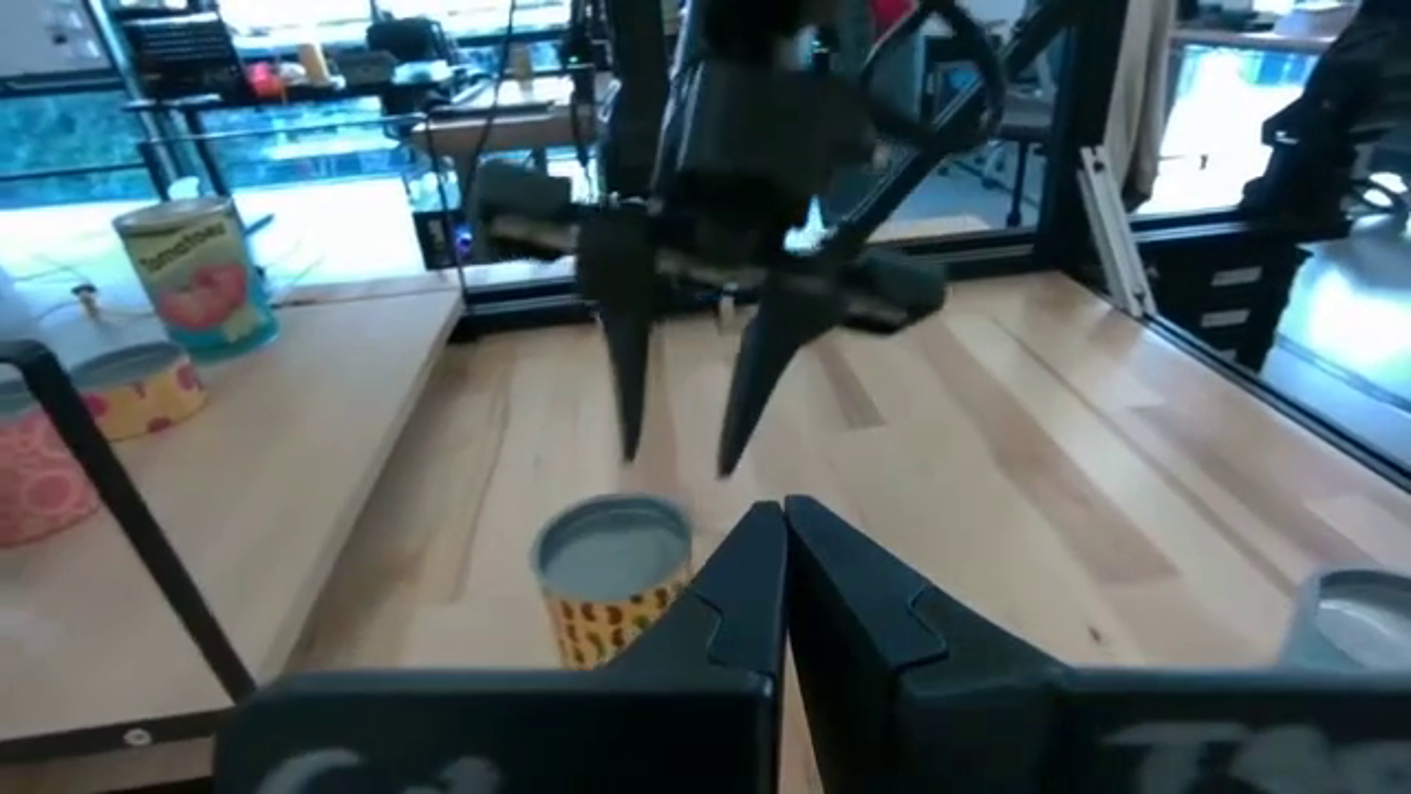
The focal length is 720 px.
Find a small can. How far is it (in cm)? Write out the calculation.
Position in the image: (184, 234)
Opposite edges: (170, 202), (225, 356)
Size in the image = √((225 - 170)² + (356 - 202)²) = 164 px
Physical size ≈ 10.5 cm
Distance = focal length × physical size / size in the image = 720 × 10.5 / 164 = 46.1 cm
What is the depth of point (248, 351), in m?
0.501
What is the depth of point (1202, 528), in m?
0.354
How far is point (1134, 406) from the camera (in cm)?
45.1
